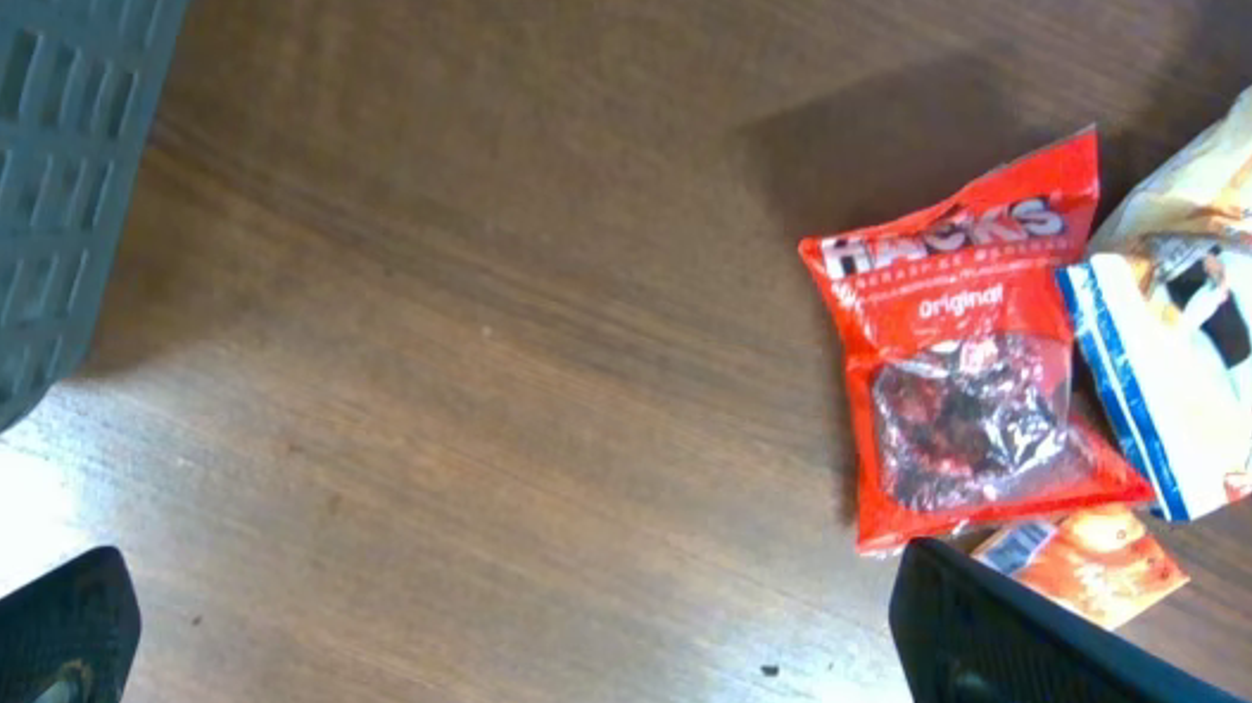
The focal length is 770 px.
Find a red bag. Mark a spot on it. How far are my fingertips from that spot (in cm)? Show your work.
Where the fingertips would meet: pixel (513, 585), depth ≈ 9.5 cm
Red bag: pixel (979, 454), depth ≈ 30.8 cm
Forward = object depth - fingertip depth = 30.8 - 9.5 = 21.3 cm
Right of the fingertips ≈ 18.5 cm
Down from the fingertips ≈ 2.3 cm
Total distance = √(forward² + right² + down²) = √(21.3² + 18.5² + 2.3²) = 28.3 cm
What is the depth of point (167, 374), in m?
0.358
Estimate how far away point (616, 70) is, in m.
0.337
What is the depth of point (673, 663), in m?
0.359
